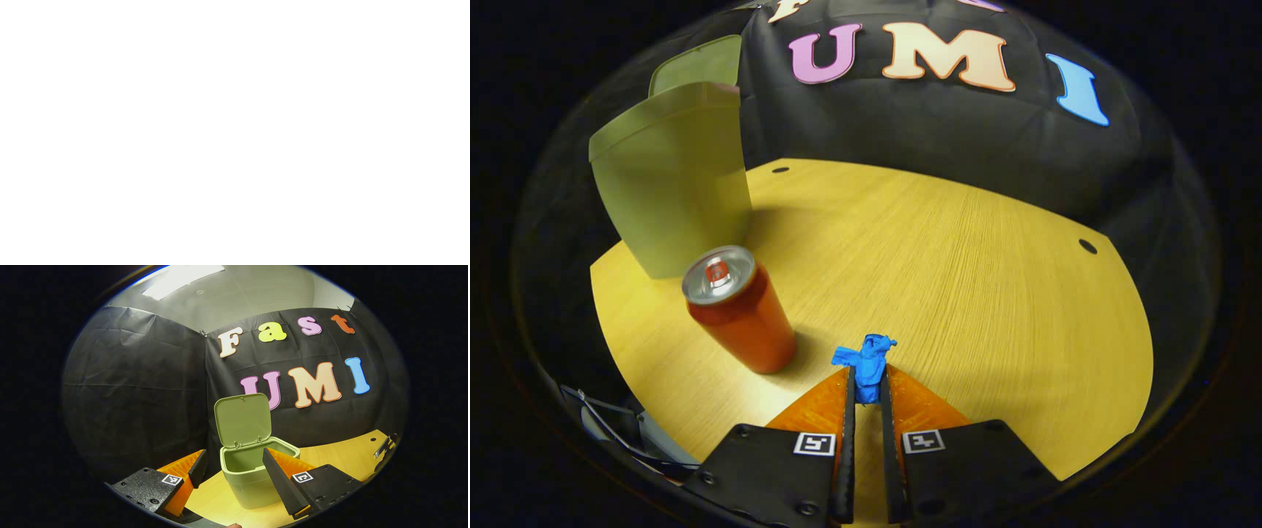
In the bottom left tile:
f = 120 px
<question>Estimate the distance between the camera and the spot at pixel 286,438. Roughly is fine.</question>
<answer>Around 75 centimeters.</answer>
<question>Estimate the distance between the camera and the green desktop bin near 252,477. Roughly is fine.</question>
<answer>Around 20 centimeters.</answer>
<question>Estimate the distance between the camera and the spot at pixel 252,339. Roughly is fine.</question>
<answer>Around 92 centimeters.</answer>
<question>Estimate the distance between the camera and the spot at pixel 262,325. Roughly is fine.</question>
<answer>Around 87 centimeters.</answer>
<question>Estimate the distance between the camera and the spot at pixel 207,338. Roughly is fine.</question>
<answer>Around 121 centimeters.</answer>
